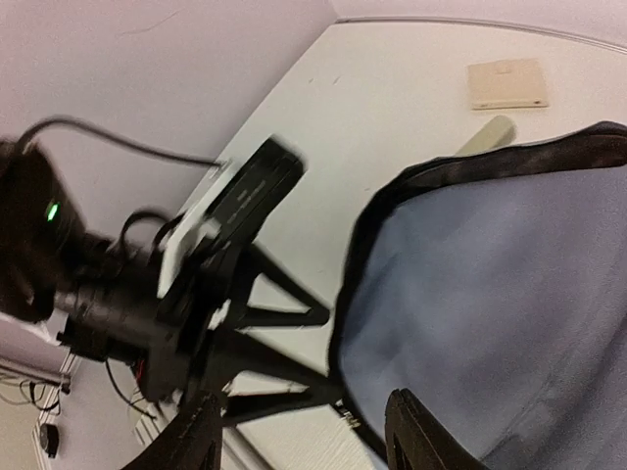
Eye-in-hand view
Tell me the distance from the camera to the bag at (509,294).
19.2 cm
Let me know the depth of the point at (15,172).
10.4 cm
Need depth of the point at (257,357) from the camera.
14.5 cm
